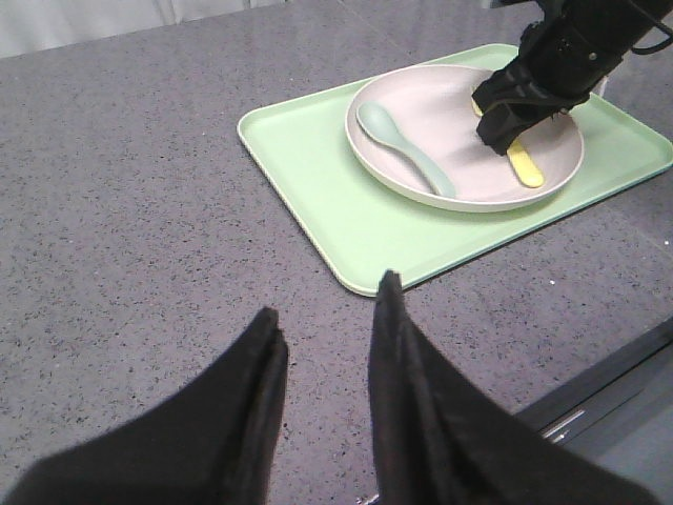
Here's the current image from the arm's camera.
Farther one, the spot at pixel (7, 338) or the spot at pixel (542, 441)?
the spot at pixel (7, 338)
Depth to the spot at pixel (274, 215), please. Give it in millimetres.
450mm.
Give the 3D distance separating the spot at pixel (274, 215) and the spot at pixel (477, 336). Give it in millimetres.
About 196mm apart.
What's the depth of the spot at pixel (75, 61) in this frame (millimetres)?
I'd estimate 633mm.
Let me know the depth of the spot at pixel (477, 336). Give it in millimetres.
367mm from the camera.
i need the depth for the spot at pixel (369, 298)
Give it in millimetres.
389mm, roughly.
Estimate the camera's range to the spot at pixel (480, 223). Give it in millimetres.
Maybe 443mm.
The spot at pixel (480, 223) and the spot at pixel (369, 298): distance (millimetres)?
Looks like 126mm.
